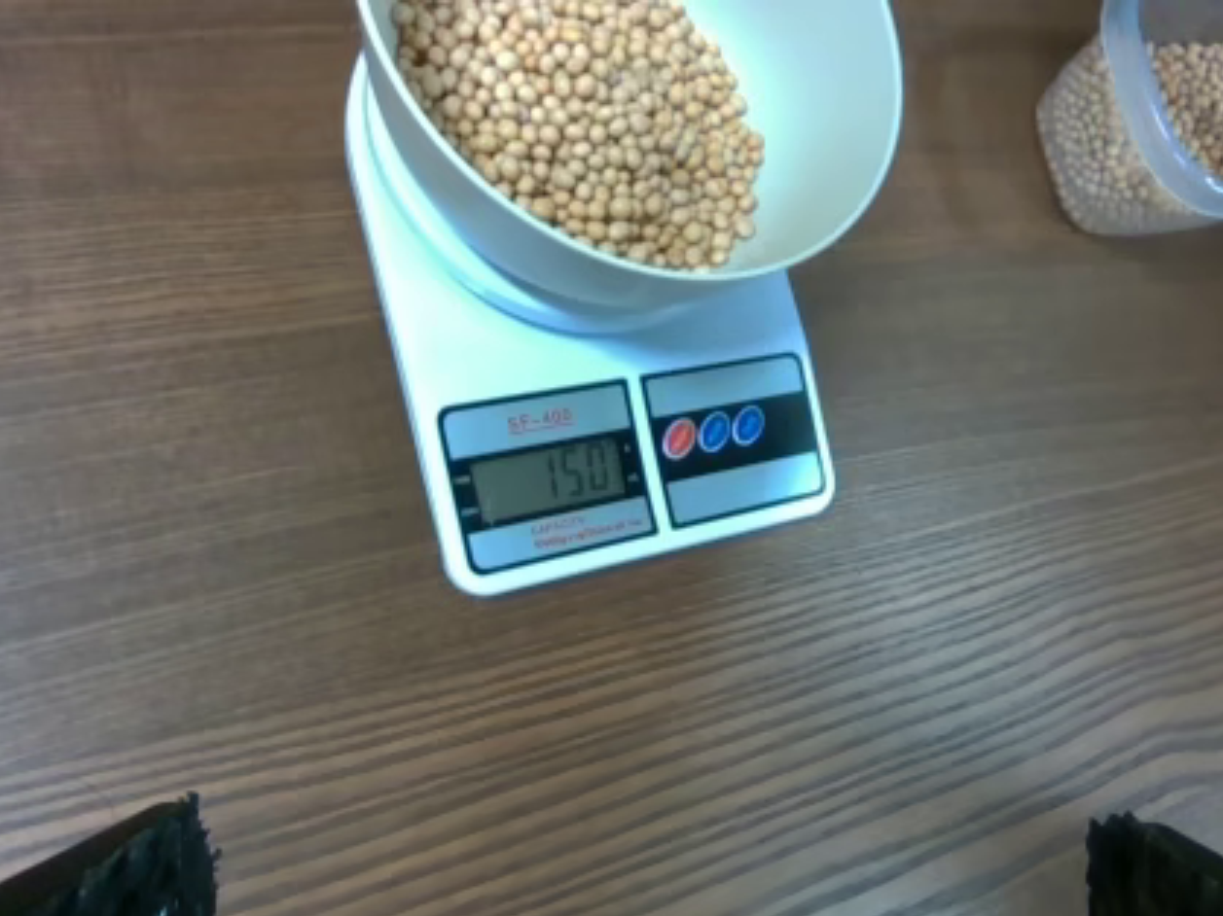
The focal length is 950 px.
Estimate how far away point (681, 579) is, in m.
0.348
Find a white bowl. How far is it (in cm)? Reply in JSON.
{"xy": [809, 48], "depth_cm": 32.0}
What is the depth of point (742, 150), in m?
0.336
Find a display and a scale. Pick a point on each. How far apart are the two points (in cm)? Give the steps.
Display: pixel (570, 476), depth ≈ 32.0 cm
Scale: pixel (617, 427), depth ≈ 32.7 cm
Offset across the image ≈ 2.3 cm
Depth offset = 32.7 - 32.0 = 0.7 cm
Straight-line distance = sqrt(offset across the image^2 + depth offset^2) = sqrt(2.3^2 + 0.7^2) = 2.4 cm
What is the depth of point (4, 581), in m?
0.265
